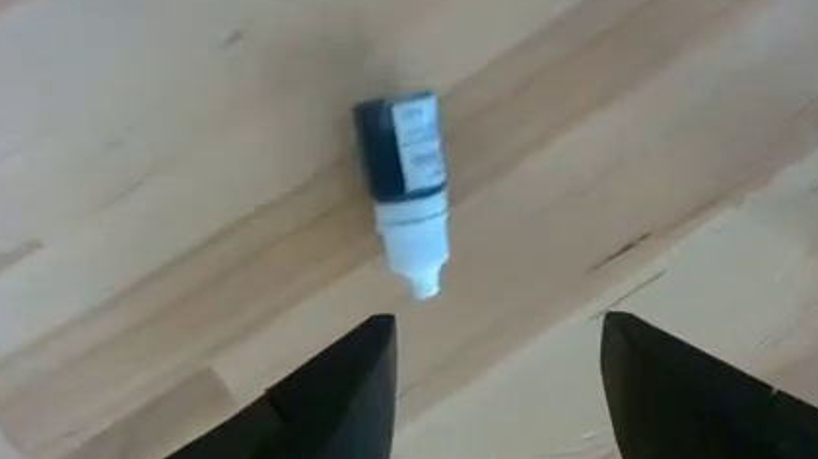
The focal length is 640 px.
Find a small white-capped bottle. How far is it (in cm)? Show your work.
Position in the image: (399, 119)
Edge pixels: (394, 98), (423, 298)
Apparent size = √((423 - 394)² + (298 - 98)²) = 202 px
Physical size ≈ 4.8 cm
Distance from the camera = focal length · physical size / apparent size = 640 · 4.8 / 202 = 15.2 cm
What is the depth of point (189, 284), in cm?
15.2
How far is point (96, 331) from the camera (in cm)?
14.9
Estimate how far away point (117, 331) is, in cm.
15.0
